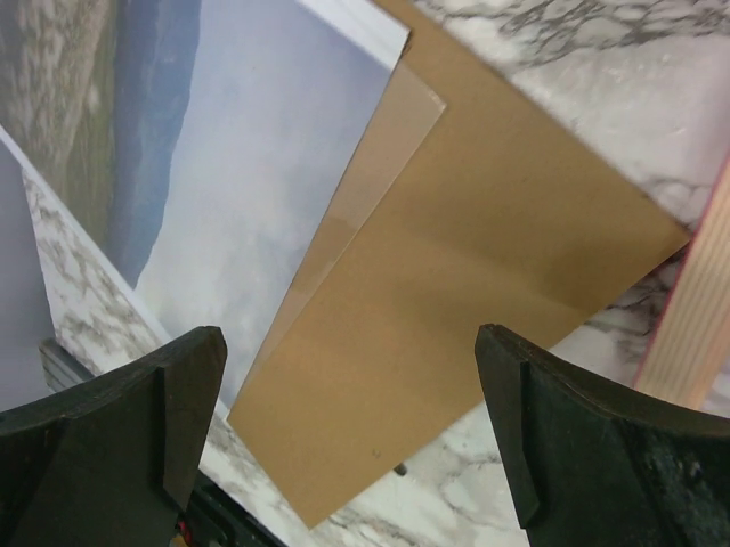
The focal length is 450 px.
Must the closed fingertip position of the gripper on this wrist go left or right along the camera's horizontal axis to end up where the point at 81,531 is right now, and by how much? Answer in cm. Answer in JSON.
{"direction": "left", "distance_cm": 4.3}

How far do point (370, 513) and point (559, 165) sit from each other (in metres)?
0.23

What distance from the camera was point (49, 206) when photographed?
0.44 m

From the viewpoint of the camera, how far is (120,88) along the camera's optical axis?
299 mm

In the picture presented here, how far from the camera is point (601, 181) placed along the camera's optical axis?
0.15 metres

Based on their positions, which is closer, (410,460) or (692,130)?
(692,130)

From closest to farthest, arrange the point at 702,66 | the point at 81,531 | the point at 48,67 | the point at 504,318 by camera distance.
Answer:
the point at 81,531 < the point at 702,66 < the point at 504,318 < the point at 48,67

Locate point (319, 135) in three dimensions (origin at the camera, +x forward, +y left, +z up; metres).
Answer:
(0.213, 0.023, 0.067)

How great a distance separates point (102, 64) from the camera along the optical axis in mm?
304

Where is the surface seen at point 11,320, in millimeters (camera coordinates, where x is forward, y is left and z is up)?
(549, 442, -56)

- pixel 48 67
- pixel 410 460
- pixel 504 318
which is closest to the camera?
pixel 504 318

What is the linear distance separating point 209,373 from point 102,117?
0.28 meters

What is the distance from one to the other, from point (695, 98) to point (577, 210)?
0.04 m

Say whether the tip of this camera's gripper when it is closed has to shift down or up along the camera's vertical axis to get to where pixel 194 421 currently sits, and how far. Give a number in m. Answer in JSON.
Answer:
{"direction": "down", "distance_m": 0.020}

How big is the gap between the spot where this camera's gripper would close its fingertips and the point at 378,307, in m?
0.07

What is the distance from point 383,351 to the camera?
0.23m

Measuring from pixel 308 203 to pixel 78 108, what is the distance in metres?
0.24

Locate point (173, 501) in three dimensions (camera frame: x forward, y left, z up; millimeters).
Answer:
(109, 48, -56)

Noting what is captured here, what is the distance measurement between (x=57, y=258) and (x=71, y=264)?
0.111 feet

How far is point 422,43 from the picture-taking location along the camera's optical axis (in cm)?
17.2

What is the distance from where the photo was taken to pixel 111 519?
83 mm

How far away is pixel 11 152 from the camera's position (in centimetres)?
44.6

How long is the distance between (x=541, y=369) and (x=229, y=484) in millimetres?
362

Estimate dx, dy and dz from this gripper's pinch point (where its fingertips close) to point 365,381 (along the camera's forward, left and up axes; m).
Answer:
(0.093, -0.005, -0.037)

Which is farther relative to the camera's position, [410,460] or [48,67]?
[48,67]

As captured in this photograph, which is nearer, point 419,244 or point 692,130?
point 692,130

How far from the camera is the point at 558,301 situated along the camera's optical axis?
17.0 cm
